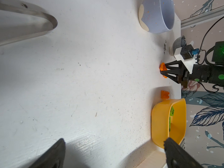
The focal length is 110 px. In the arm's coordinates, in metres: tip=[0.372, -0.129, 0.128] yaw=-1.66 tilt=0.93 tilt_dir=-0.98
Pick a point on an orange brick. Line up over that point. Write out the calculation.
Orange brick: at (162, 67)
Going straight down, the gripper lands at: (62, 119)
Error right in the picture ≈ 0.382 m
Error up in the picture ≈ 0.127 m
Picture right, in the arm's axes = (cos(yaw), sin(yaw)) = (cos(-1.66), sin(-1.66)) = (-0.089, -0.996)
Picture up, in the arm's axes = (-sin(yaw), cos(yaw)) = (0.996, -0.089)
Move = error right × picture right + error up × picture up = 0.382 × (-0.089, -0.996) + 0.127 × (0.996, -0.089) = (0.092, -0.392) m
New position = tip + move = (0.372, -0.129) + (0.092, -0.392) = (0.464, -0.521) m
Distance to move = √(0.092² + (-0.392)²) = 0.403 m
Lined up before the move (within 0.02 m)? 0.403 ≥ 0.02, so no
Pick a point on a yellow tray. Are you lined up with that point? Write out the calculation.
Yellow tray: at (160, 120)
Going straight down, the gripper lands at: (62, 119)
Error right in the picture ≈ 0.297 m
Error up in the picture ≈ -0.055 m
Picture right, in the arm's axes = (cos(yaw), sin(yaw)) = (cos(-1.66), sin(-1.66)) = (-0.089, -0.996)
Picture up, in the arm's axes = (-sin(yaw), cos(yaw)) = (0.996, -0.089)
Move = error right × picture right + error up × picture up = 0.297 × (-0.089, -0.996) + (-0.055) × (0.996, -0.089) = (-0.081, -0.291) m
New position = tip + move = (0.372, -0.129) + (-0.081, -0.291) = (0.291, -0.420) m
Distance to move = √((-0.081)² + (-0.291)²) = 0.302 m
Lined up (within 0.02 m)? 0.302 ≥ 0.02, so no
